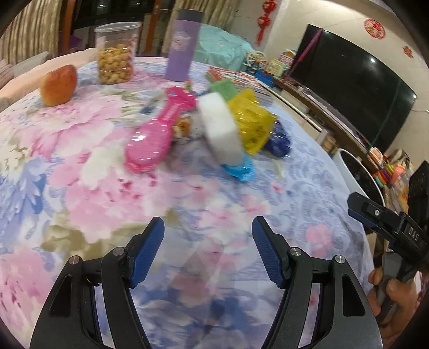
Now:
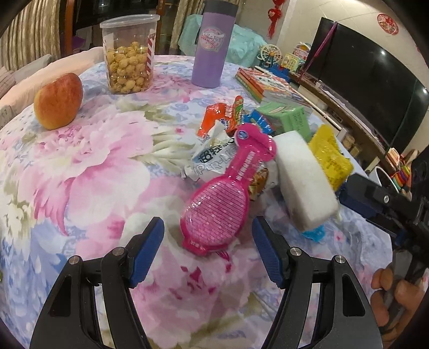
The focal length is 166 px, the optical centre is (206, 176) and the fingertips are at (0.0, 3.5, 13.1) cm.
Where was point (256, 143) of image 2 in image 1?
[181, 99]
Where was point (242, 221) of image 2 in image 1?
[164, 147]
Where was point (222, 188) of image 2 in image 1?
[152, 125]
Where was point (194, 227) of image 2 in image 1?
[132, 151]
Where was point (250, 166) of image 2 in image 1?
[175, 112]
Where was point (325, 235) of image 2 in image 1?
[257, 181]
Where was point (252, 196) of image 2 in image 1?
[178, 136]
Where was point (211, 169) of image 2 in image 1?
[149, 116]
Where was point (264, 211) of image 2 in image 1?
[192, 152]
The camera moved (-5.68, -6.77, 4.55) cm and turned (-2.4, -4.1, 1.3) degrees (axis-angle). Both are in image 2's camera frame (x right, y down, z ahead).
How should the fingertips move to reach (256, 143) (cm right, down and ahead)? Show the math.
In image 1: (181, 99)
Lens distortion: too large to triangulate
Depth by eye ≈ 12.1 cm
Right of the camera ≈ 3.8 cm
Down from the camera ≈ -2.5 cm
Offset = (right, down, depth) - fingertips = (3.8, -2.5, 12.1) - (0.0, 3.5, 13.1) = (3.8, -6.0, -1.0) cm
Would the fingertips close on that exact spot? no
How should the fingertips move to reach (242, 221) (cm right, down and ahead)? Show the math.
In image 1: (164, 147)
Lens distortion: small
Without the rotation = (164, 147) rotated by (2.4, 4.1, -1.3) degrees = (175, 141)
Shift in y = 141 - 221 = -80 px
Pixels from centre = 141 - 176 = -35 px
Depth = (focal length · move down - pixels from centre · move ahead) / shift = (166 · (-6.77) - (-35) · 4.55) / (-80) = (-1123.82 - (-159.25)) / (-80) = -964.57 / (-80) = 12.1 cm
Right of the camera ≈ 2.7 cm
Down from the camera ≈ 3.4 cm
Offset = (right, down, depth) - fingertips = (2.7, 3.4, 12.1) - (0.0, 3.5, 13.1) = (2.7, -0.1, -1.0) cm
Would the fingertips close on that exact spot? maybe
